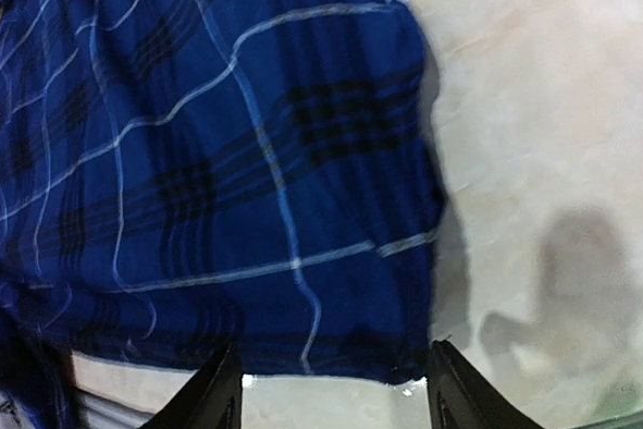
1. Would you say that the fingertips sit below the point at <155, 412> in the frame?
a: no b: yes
a
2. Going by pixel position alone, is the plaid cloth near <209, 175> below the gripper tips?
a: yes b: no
b
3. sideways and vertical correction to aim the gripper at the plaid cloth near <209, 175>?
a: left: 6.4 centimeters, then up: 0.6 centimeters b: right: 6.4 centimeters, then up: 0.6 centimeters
a
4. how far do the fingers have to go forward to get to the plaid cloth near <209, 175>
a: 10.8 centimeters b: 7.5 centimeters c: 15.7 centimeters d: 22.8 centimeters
a
